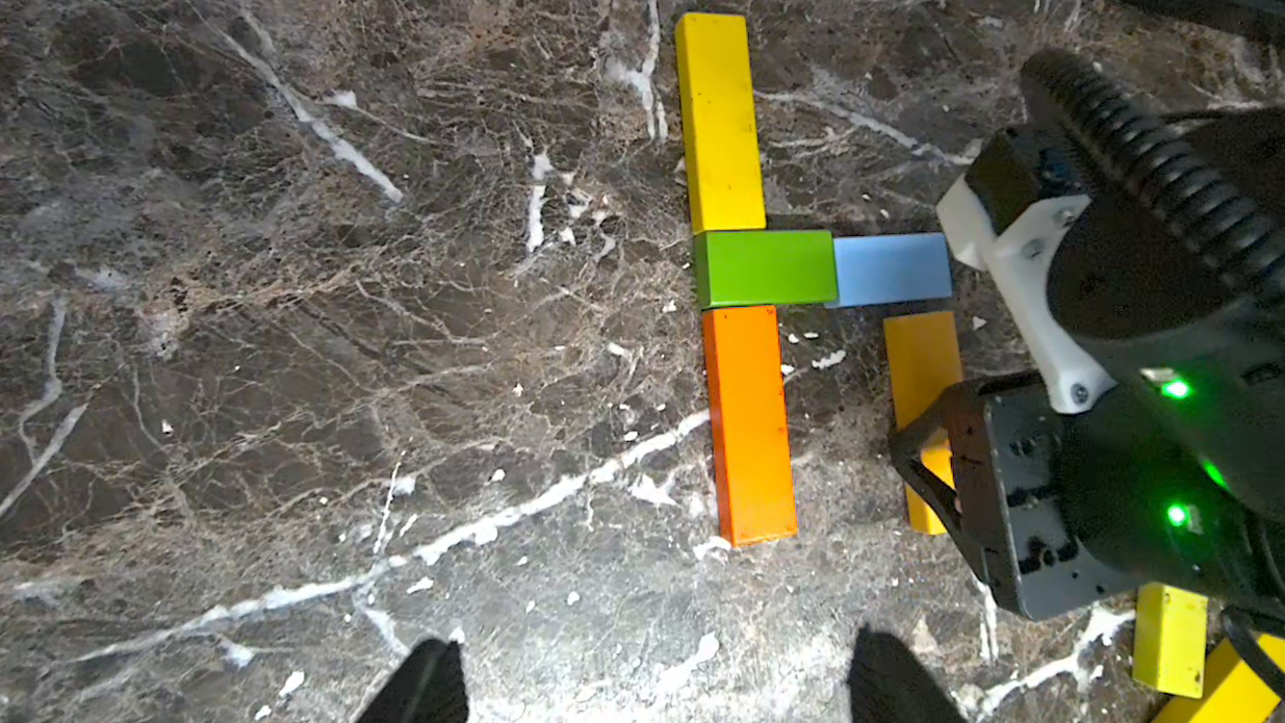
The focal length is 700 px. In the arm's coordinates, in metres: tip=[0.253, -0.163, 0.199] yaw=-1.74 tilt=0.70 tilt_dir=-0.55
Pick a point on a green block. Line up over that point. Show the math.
Green block: at (762, 269)
Going straight down, the gripper lands at: (501, 496)
Error right in the picture ≈ 0.104 m
Error up in the picture ≈ 0.085 m
Picture right, in the arm's axes = (cos(yaw), sin(yaw)) = (cos(-1.74), sin(-1.74)) = (-0.168, -0.986)
Picture up, in the arm's axes = (-sin(yaw), cos(yaw)) = (0.986, -0.168)
Move = error right × picture right + error up × picture up = 0.104 × (-0.168, -0.986) + 0.085 × (0.986, -0.168) = (0.066, -0.117) m
New position = tip + move = (0.253, -0.163) + (0.066, -0.117) = (0.319, -0.280) m
Length of the move = √(0.066² + (-0.117)²) = 0.134 m
Already lined up (within 0.02 m)? 0.134 ≥ 0.02, so no
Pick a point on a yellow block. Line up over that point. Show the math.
Yellow block: at (718, 124)
Going straight down, the gripper lands at: (501, 496)
Error right in the picture ≈ 0.085 m
Error up in the picture ≈ 0.143 m
Picture right, in the arm's axes = (cos(yaw), sin(yaw)) = (cos(-1.74), sin(-1.74)) = (-0.168, -0.986)
Picture up, in the arm's axes = (-sin(yaw), cos(yaw)) = (0.986, -0.168)
Move = error right × picture right + error up × picture up = 0.085 × (-0.168, -0.986) + 0.143 × (0.986, -0.168) = (0.127, -0.108) m
New position = tip + move = (0.253, -0.163) + (0.127, -0.108) = (0.380, -0.271) m
Length of the move = √(0.127² + (-0.108)²) = 0.167 m
Already lined up (within 0.02 m)? 0.167 ≥ 0.02, so no
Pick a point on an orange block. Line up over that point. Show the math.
Orange block: at (749, 425)
Going straight down, the gripper lands at: (501, 496)
Error right in the picture ≈ 0.098 m
Error up in the picture ≈ 0.024 m
Picture right, in the arm's axes = (cos(yaw), sin(yaw)) = (cos(-1.74), sin(-1.74)) = (-0.168, -0.986)
Picture up, in the arm's axes = (-sin(yaw), cos(yaw)) = (0.986, -0.168)
Move = error right × picture right + error up × picture up = 0.098 × (-0.168, -0.986) + 0.024 × (0.986, -0.168) = (0.007, -0.101) m
New position = tip + move = (0.253, -0.163) + (0.007, -0.101) = (0.260, -0.264) m
Length of the move = √(0.007² + (-0.101)²) = 0.101 m
Already lined up (within 0.02 m)? 0.101 ≥ 0.02, so no
